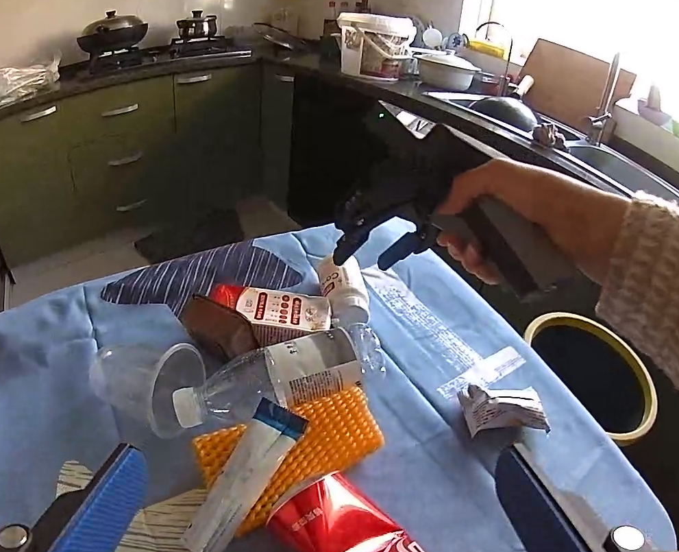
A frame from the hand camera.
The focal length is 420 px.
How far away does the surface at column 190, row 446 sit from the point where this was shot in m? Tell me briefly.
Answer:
It's about 0.3 metres away.
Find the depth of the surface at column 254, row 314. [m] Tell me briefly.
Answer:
Close to 0.4 metres.
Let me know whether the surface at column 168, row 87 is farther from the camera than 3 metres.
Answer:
No.
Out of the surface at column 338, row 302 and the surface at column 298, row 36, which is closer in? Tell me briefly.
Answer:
That would be the surface at column 338, row 302.
